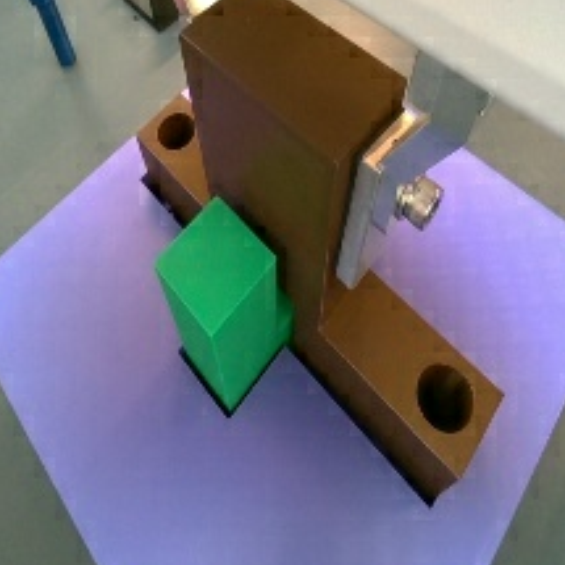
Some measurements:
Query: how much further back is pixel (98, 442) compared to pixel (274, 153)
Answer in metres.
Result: The gap is 0.041 m.
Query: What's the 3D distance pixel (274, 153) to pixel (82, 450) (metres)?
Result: They're about 0.121 m apart.
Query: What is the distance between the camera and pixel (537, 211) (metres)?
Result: 0.213 m or so.
